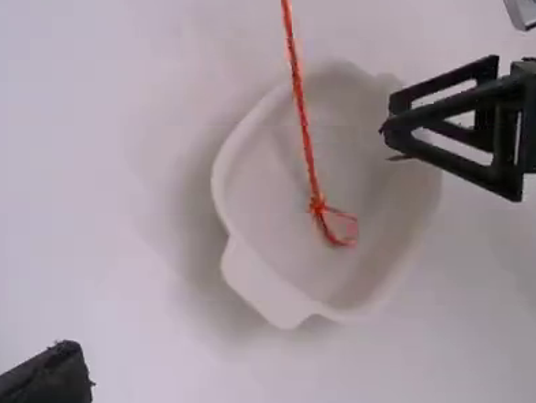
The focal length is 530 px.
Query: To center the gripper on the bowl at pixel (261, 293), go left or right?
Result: left
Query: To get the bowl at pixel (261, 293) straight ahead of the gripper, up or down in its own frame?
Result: down
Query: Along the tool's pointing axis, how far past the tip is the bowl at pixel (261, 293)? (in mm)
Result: 164
